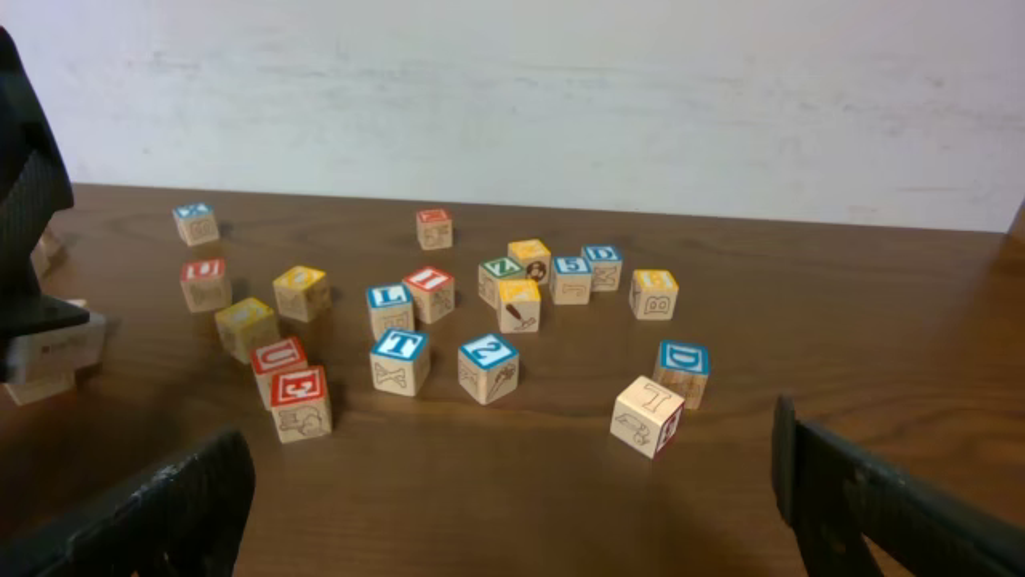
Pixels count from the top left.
<question>How do I get the cube at 401,355 to the location of the pale block at 276,359? Answer in camera directions: left/right, up/down, forward/back. Use centimeters. Roughly is fine. Use signs: + is left and up and forward.</question>
<answer>+8, +0, -1</answer>
<question>Please say whether the cube at 401,355 is narrow enough for gripper fingers that open to 2.2 centimeters.</question>
<answer>no</answer>
